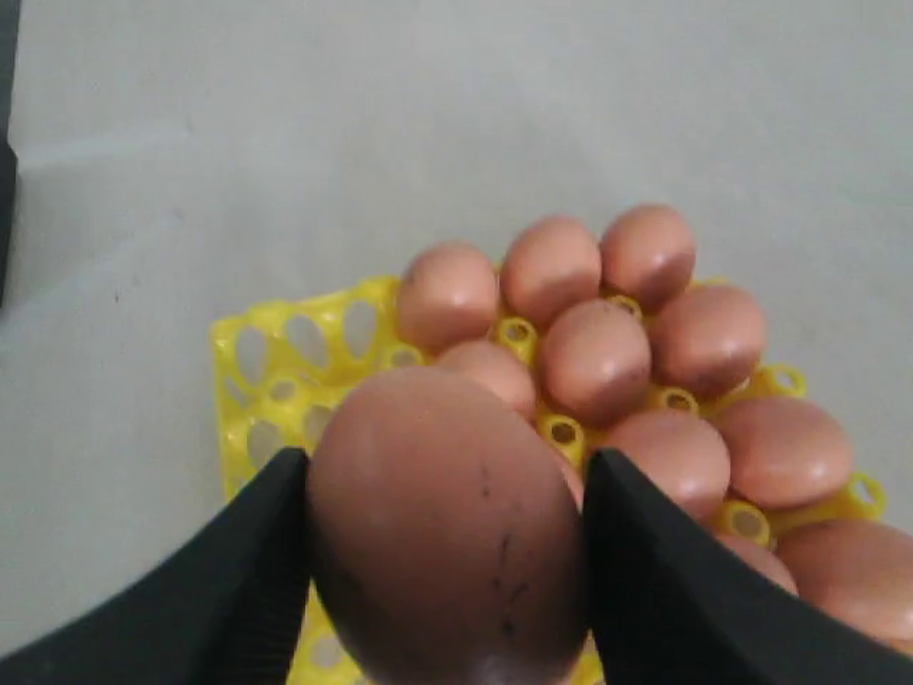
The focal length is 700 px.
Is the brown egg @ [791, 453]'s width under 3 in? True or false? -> true
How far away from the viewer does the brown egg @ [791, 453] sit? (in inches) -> 9.5 in
